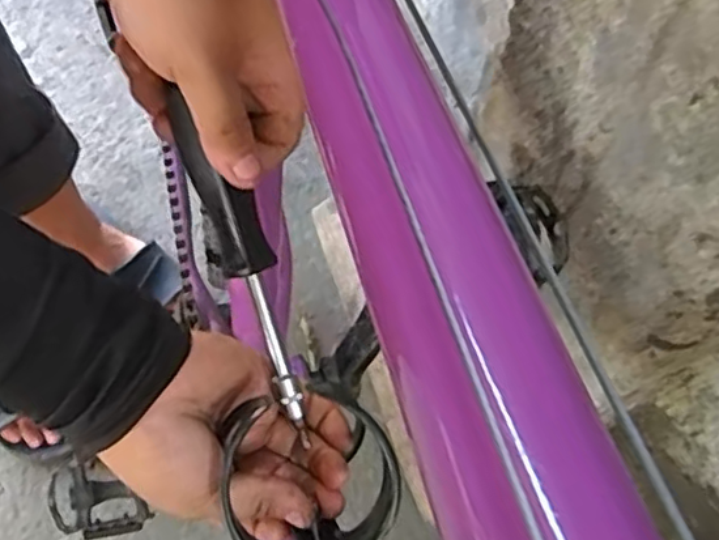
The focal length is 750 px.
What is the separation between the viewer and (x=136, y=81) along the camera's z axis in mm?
310

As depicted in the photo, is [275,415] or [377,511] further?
[275,415]

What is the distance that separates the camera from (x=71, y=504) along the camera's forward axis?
67.2 cm

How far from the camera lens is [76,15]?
1.146m

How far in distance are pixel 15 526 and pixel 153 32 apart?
2.368 ft

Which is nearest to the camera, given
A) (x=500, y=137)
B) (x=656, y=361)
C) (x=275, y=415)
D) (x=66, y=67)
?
(x=275, y=415)

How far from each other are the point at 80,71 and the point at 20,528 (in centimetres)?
64.5

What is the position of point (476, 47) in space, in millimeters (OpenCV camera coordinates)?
(102, -194, 669)

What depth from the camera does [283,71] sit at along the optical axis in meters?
0.301

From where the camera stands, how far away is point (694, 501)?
640 mm

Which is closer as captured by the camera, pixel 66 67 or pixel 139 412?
pixel 139 412

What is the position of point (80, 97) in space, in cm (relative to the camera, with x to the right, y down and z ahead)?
(-40.2, -24.8, 108.7)

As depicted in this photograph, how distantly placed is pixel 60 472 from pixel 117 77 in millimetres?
611

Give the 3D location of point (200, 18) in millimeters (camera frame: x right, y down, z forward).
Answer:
(-56, -89, 270)

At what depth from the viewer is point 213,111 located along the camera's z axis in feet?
0.943

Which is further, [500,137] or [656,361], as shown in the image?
[500,137]

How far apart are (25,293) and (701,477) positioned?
0.557 metres

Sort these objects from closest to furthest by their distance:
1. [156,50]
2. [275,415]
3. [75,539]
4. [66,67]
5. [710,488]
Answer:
1. [156,50]
2. [275,415]
3. [710,488]
4. [75,539]
5. [66,67]

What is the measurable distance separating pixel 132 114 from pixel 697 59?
0.857 metres

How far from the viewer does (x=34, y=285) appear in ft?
0.905

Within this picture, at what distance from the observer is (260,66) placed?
29.5 cm

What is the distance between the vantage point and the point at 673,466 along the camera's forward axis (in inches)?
25.63

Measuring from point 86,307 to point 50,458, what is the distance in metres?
0.619
